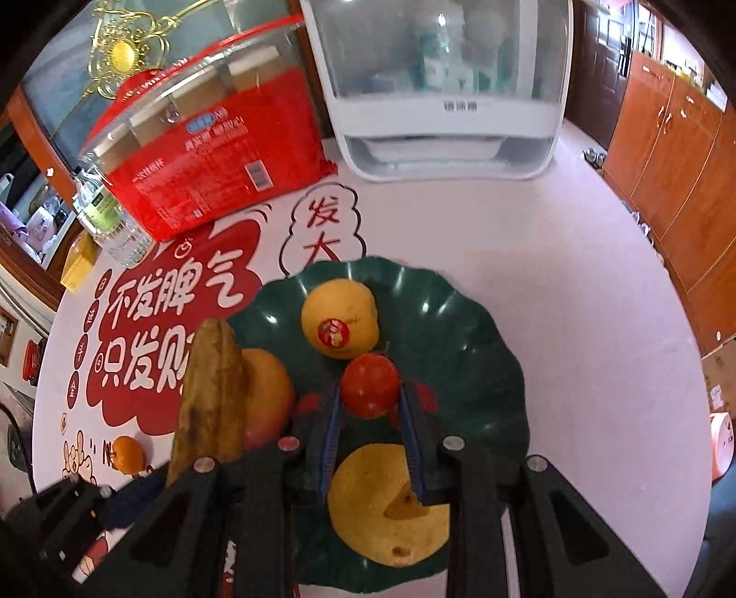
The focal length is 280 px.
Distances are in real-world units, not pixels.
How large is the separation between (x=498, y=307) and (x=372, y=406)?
0.151 metres

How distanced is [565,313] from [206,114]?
0.390 metres

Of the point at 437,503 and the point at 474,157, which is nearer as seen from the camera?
the point at 437,503

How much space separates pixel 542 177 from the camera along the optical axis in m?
0.278

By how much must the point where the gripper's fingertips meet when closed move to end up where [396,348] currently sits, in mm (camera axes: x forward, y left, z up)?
(68, -18, 14)

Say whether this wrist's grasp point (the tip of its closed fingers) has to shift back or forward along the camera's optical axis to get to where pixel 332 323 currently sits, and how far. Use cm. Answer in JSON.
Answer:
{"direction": "forward", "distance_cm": 3.8}

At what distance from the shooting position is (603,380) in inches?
6.50

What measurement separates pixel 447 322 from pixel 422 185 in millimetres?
185

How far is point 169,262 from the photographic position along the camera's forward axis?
1.016ft

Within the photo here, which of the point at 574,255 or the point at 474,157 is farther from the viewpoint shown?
the point at 474,157

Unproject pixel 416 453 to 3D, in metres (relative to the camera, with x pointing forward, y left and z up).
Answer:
(0.079, -0.015, -0.042)

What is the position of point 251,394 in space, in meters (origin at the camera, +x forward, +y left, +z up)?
(0.142, 0.065, -0.044)

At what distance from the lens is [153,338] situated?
0.832 feet

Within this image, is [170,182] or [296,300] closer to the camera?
[296,300]

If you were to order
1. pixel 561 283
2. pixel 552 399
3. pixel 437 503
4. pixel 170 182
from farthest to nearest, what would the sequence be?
pixel 170 182 > pixel 561 283 > pixel 552 399 > pixel 437 503

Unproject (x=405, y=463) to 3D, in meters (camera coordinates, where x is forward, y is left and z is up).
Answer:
(0.121, -0.017, -0.070)

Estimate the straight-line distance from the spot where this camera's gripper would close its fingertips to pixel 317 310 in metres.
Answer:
0.069

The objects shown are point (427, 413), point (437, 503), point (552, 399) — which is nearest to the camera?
point (437, 503)

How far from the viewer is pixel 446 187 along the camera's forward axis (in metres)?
0.285

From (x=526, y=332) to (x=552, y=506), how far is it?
173mm

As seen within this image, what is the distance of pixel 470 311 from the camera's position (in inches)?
7.23

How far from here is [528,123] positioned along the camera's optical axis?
0.194 metres

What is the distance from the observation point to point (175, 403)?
213 millimetres

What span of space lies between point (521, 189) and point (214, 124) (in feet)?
1.141

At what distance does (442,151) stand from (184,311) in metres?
0.334

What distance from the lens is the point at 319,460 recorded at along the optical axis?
0.242 feet

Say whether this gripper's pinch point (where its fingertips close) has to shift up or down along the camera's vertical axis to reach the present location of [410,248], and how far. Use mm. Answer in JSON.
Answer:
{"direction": "up", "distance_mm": 99}
